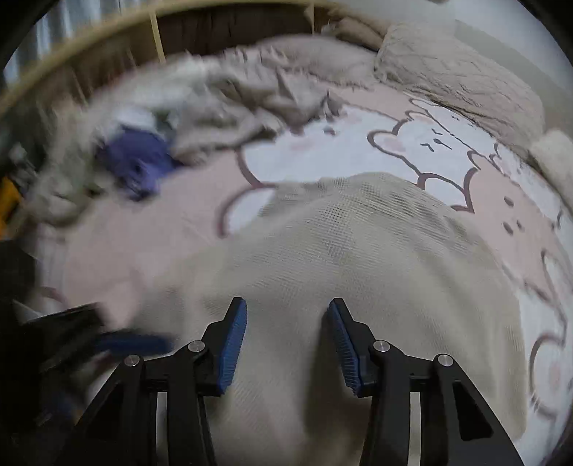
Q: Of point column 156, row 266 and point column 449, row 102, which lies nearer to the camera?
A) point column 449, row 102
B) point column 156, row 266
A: B)
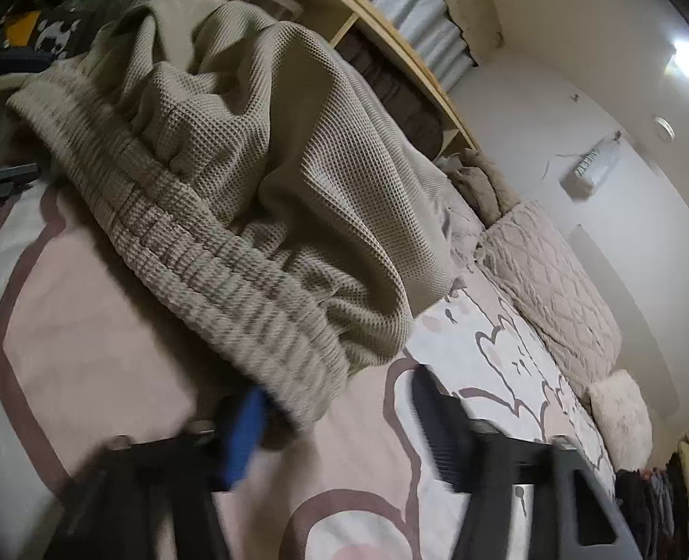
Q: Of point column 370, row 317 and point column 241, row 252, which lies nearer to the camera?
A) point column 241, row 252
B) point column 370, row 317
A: A)
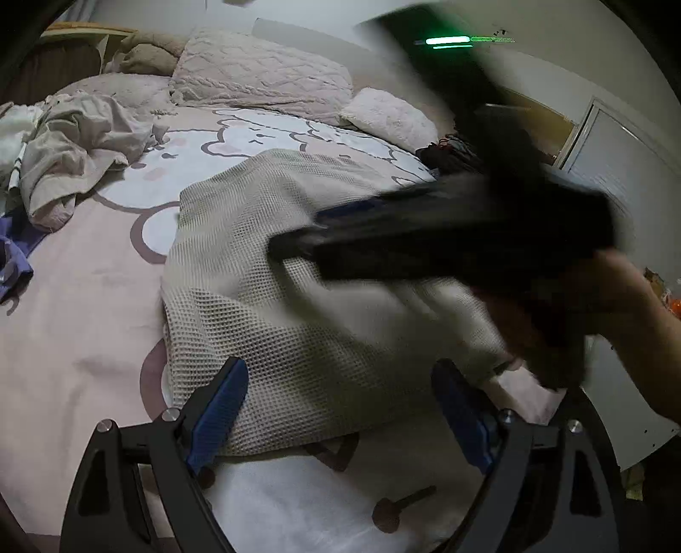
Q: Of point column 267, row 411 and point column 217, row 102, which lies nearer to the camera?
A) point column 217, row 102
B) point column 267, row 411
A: B)
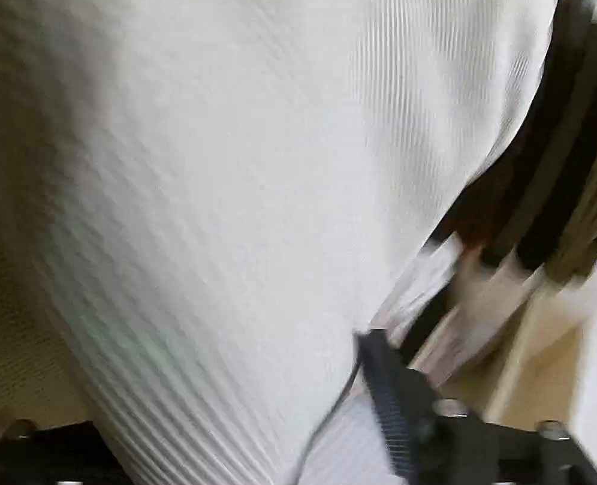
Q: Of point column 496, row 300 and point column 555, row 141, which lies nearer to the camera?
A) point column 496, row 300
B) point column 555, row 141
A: B)
